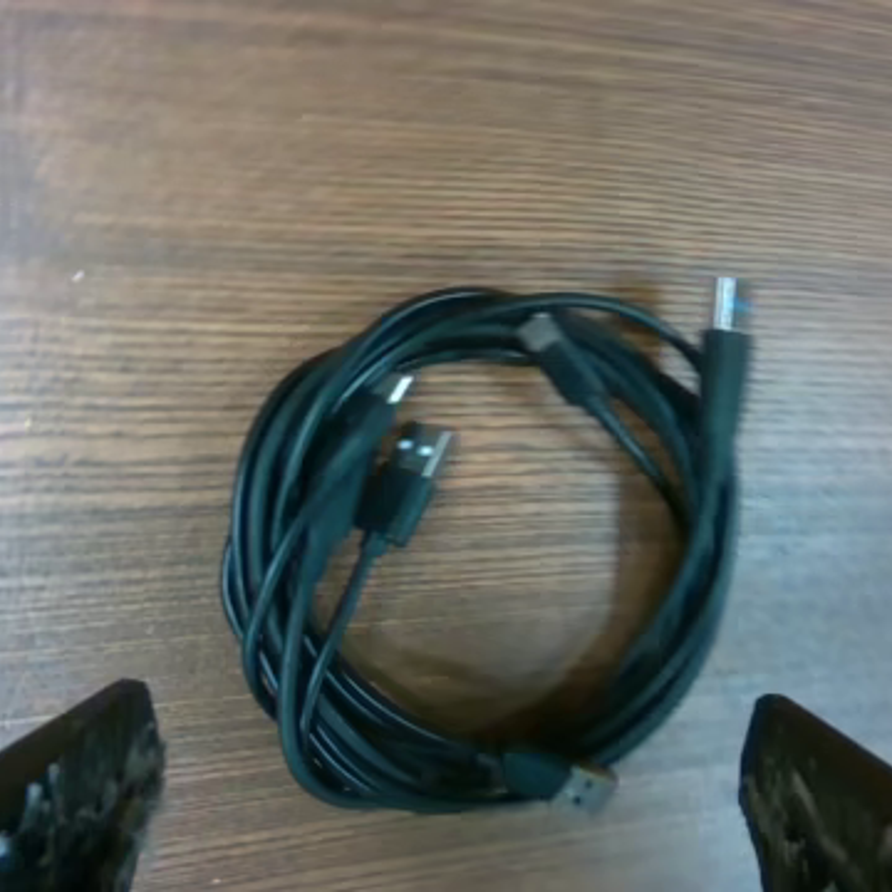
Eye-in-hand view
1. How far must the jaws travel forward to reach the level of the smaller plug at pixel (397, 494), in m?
Roughly 0.09 metres ahead of the tips.
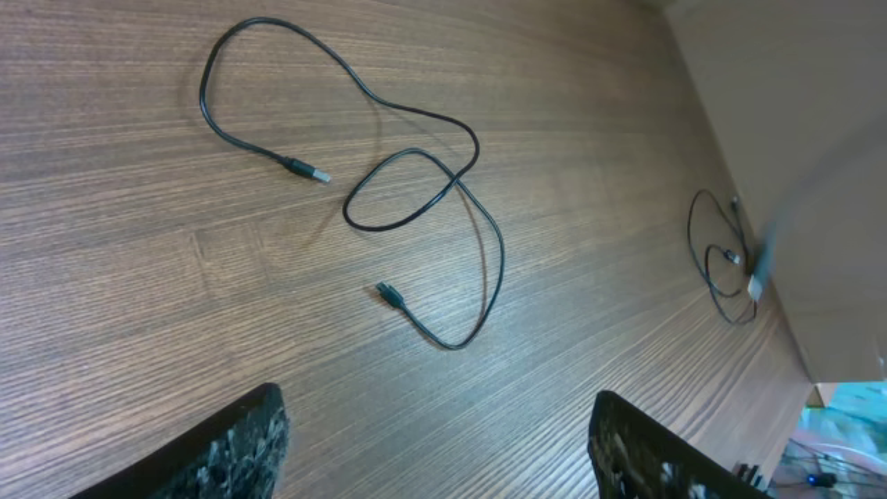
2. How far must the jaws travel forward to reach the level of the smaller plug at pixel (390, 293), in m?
Roughly 0.22 metres ahead of the tips.
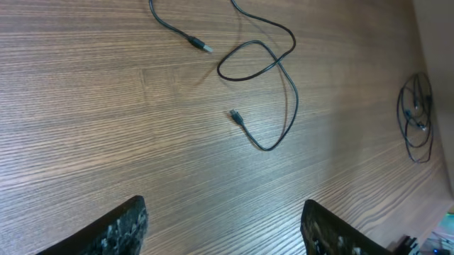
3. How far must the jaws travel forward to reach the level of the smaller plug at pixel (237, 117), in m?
Roughly 0.22 metres ahead of the tips.
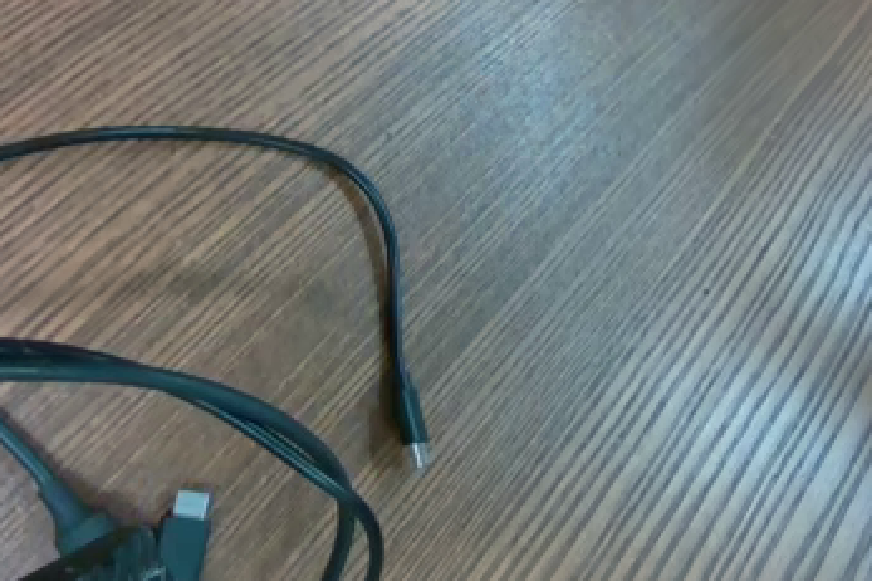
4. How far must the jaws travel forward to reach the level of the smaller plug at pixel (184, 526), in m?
Roughly 0.08 metres ahead of the tips.
